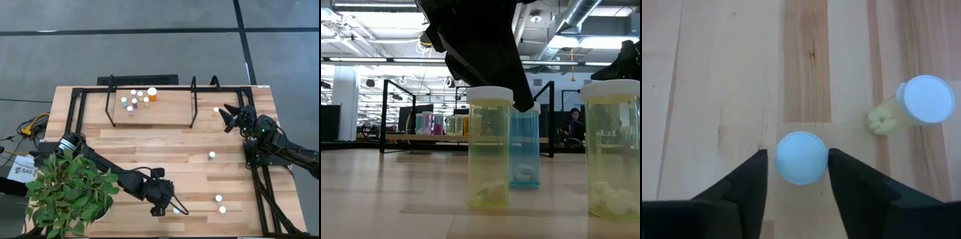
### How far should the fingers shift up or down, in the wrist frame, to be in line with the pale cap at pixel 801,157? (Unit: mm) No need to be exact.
3 mm up

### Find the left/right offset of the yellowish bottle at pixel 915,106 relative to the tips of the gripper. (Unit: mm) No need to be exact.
62 mm right

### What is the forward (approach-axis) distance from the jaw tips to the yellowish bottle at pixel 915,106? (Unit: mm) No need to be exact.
12 mm

